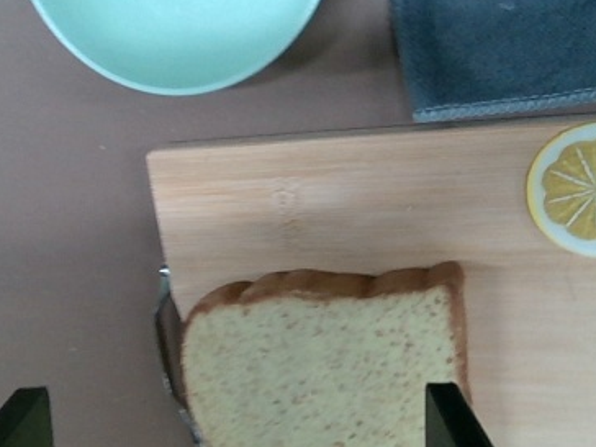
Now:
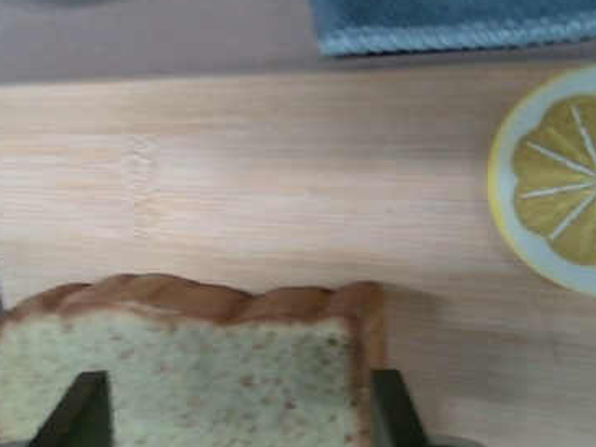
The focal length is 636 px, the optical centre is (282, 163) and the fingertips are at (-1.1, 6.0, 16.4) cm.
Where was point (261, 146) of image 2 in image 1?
[375, 181]
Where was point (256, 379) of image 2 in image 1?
[386, 330]
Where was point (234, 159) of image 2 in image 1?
[357, 190]
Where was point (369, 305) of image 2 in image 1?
[458, 276]
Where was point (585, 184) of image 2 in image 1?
[586, 192]
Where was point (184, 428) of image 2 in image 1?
[334, 369]
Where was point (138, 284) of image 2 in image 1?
[292, 277]
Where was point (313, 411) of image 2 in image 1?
[425, 346]
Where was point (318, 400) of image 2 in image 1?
[429, 339]
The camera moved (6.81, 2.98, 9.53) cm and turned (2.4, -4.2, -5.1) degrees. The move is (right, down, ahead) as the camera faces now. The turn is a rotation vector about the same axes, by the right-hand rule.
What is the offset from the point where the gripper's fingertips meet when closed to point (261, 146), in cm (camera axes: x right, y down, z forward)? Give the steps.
In image 1: (375, 181)
Lens distortion: small
With the camera's turn undone = (375, 181) rotated by (-2.4, 4.2, 5.1) degrees = (420, 219)
Shift in x = 420 − 261 = 159 px
Pixels from centre = 420 − 282 = 138 px
Depth = (focal length × move right − pixels from centre × move ahead) / shift = (636 × 6.81 − 138 × 9.53) / 159 = (4331.16 − 1315.14) / 159 = 3016.02 / 159 = 19.0 cm
Right of the camera = (x − centre x) × depth / focal length = (261 − 282) × 19.0 / 636 = -0.6 cm
Down from the camera = (y − centre y) × depth / focal length = (146 − 163) × 19.0 / 636 = -0.5 cm
From the fingertips = (right, down, depth) − fingertips = (-0.6, -0.5, 19.0) − (-1.1, 6.0, 16.4) = (0.5, -6.5, 2.6) cm
If I closed now, would that point be between the fingertips? no
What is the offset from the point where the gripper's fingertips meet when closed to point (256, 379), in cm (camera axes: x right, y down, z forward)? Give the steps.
In image 1: (386, 330)
Lens distortion: small
With the camera's turn undone = (386, 330) rotated by (-2.4, 4.2, 5.1) degrees = (419, 372)
Shift in x = 419 − 256 = 163 px
Pixels from centre = 419 − 282 = 137 px
Depth = (focal length × move right − pixels from centre × move ahead) / shift = (636 × 6.81 − 137 × 9.53) / 163 = (4331.16 − 1305.61) / 163 = 3025.55 / 163 = 18.6 cm
Right of the camera = (x − centre x) × depth / focal length = (256 − 282) × 18.6 / 636 = -0.8 cm
Down from the camera = (y − centre y) × depth / focal length = (379 − 163) × 18.6 / 636 = 6.3 cm
From the fingertips = (right, down, depth) − fingertips = (-0.8, 6.3, 18.6) − (-1.1, 6.0, 16.4) = (0.3, 0.3, 2.2) cm
If I closed now, would that point be between the fingertips? no
